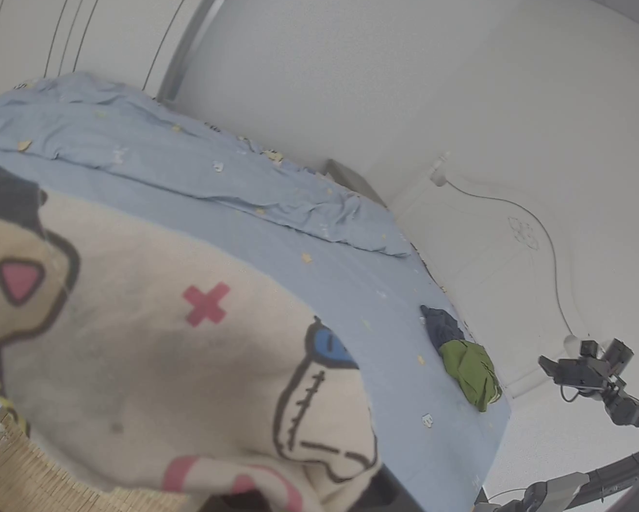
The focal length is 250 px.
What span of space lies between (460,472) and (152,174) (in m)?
1.043

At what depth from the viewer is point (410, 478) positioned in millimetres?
370

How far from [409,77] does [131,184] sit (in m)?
1.904

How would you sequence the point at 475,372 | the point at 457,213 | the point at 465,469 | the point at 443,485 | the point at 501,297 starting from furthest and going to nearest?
the point at 457,213 > the point at 501,297 > the point at 475,372 > the point at 465,469 > the point at 443,485

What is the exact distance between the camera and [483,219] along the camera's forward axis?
1.293 meters

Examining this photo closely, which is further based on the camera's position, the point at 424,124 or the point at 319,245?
the point at 424,124

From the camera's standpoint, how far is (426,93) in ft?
5.603

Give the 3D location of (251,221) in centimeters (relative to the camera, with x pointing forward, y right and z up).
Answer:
(65.1, -17.8, 9.3)

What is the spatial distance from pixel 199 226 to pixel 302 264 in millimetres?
273

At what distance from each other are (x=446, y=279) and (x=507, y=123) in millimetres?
1070

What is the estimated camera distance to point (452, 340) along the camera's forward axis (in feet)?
2.664

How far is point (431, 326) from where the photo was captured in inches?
34.38

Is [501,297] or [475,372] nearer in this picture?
[475,372]

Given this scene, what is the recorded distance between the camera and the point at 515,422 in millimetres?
818

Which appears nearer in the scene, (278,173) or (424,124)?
(278,173)

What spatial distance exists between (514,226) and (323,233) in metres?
1.093

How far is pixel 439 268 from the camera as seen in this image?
4.714 feet

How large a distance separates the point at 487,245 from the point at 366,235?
782mm

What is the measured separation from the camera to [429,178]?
1.594 meters

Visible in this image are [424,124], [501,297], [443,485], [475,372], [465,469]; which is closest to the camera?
[443,485]

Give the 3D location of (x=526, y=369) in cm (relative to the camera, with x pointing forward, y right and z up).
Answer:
(97.4, 104.9, -53.9)

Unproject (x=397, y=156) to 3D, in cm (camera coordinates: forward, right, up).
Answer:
(187.6, 60.8, 77.8)

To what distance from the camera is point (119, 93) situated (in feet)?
1.768
